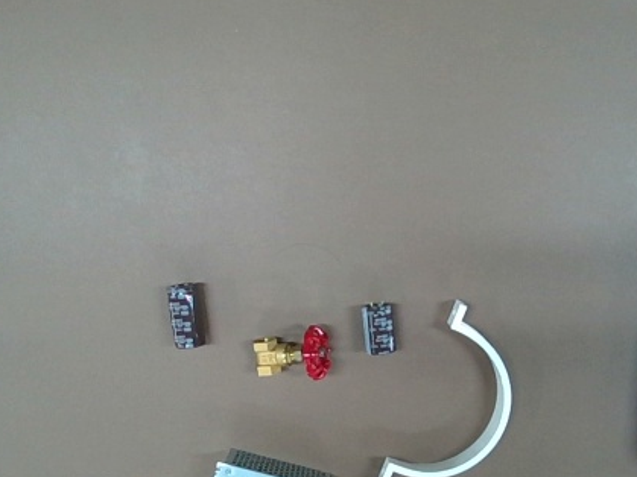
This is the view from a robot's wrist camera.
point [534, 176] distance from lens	56.7 centimetres
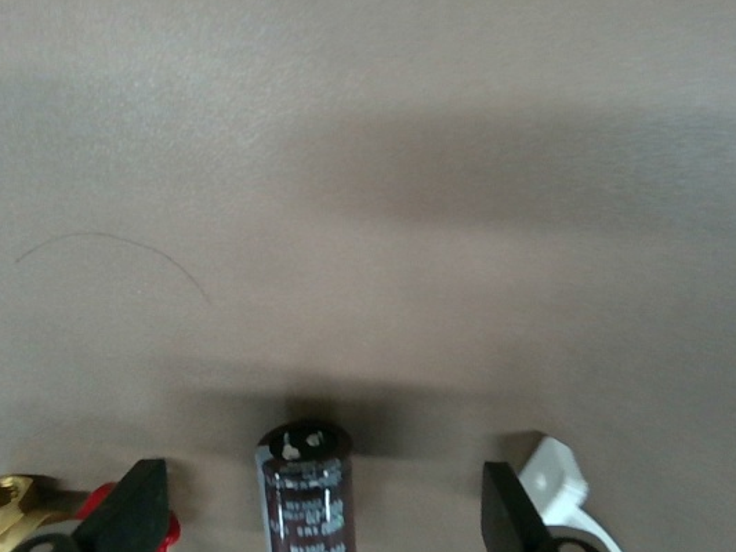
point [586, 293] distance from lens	16.2 centimetres
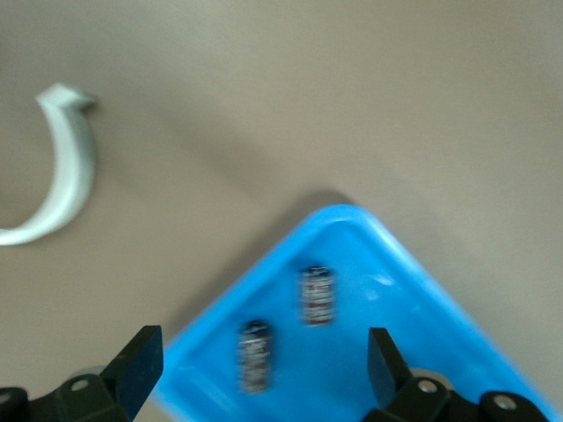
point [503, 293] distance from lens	32.1 centimetres
